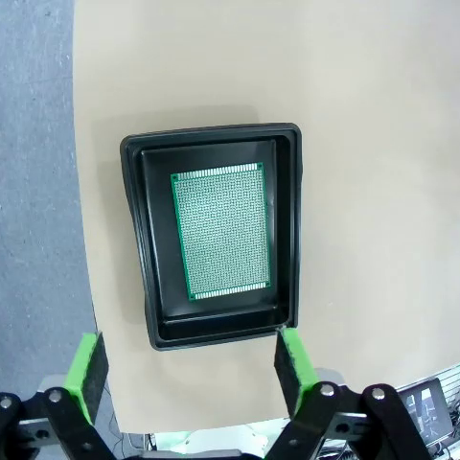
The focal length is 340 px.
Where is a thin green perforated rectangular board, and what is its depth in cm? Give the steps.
Location: (219, 201)
Opposite edges: (179, 237), (266, 225)
Size in pixels = sqrt((266 - 179)**2 + (237 - 225)**2) = 88 px
True size ~ 7.8 cm
Depth = focal length * true size / size in pixels = 340 * 7.8 / 88 = 30.1 cm
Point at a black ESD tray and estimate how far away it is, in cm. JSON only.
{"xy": [178, 323], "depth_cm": 31.9}
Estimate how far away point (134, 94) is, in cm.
26.0
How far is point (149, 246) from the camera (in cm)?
27.5
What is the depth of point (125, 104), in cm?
26.2
